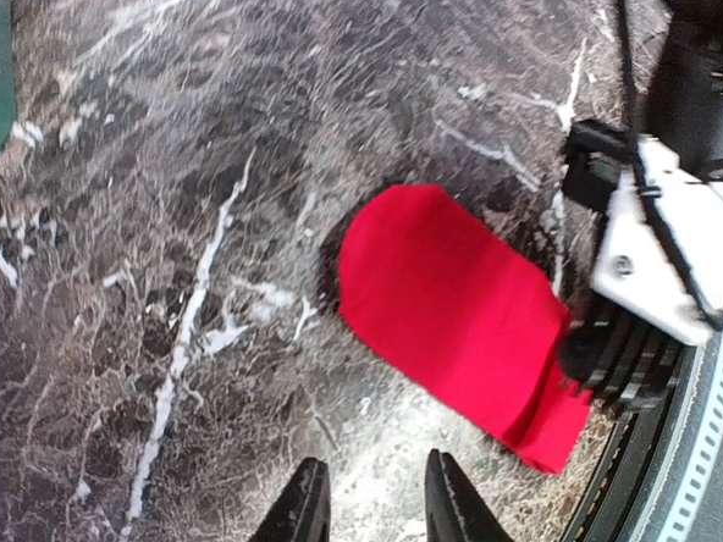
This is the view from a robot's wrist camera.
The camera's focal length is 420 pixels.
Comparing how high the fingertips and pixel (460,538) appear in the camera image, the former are higher.
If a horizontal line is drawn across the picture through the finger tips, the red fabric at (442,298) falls above it.
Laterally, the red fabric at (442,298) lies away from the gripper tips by 3.1 centimetres right.
